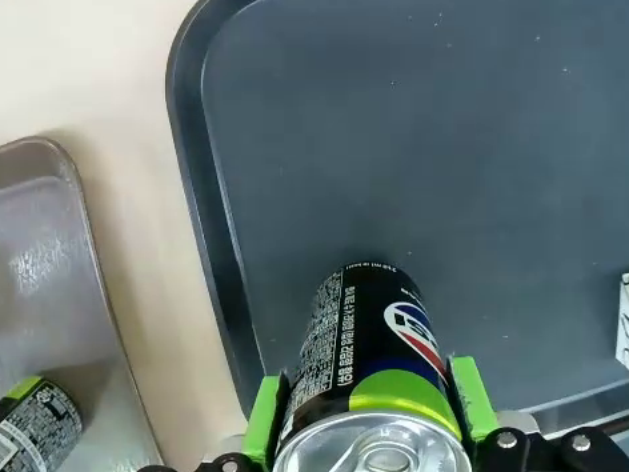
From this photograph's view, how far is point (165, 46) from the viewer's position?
21.5cm

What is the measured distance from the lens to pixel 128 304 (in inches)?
9.51

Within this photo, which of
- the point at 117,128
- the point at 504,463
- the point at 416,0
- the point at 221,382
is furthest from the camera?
the point at 221,382

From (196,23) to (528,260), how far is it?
193 mm

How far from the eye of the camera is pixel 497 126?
0.683ft

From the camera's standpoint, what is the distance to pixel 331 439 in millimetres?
114

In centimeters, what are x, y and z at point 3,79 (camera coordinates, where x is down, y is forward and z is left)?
(-8.9, 22.2, 17.5)

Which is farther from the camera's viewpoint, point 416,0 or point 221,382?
point 221,382

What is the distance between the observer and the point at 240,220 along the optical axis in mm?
226

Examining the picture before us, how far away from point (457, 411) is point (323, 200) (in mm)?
120

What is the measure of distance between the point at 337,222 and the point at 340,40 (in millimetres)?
83

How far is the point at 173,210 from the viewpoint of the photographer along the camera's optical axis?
23.1 centimetres

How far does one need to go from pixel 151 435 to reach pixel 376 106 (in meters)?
0.22

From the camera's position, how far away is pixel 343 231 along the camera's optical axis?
22.4 centimetres

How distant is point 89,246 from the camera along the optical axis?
235mm

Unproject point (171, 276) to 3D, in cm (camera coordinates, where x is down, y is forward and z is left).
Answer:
(2.0, 23.8, 7.3)

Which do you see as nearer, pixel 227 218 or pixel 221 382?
pixel 227 218

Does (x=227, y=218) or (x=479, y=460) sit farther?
(x=227, y=218)

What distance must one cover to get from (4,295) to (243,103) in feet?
0.59

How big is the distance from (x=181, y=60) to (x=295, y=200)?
0.08 m

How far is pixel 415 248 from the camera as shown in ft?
0.73

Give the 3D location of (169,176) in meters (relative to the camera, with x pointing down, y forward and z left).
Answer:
(-0.029, 0.228, 0.070)

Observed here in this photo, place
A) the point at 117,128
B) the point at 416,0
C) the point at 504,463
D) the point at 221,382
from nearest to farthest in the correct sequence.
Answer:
the point at 504,463 < the point at 416,0 < the point at 117,128 < the point at 221,382
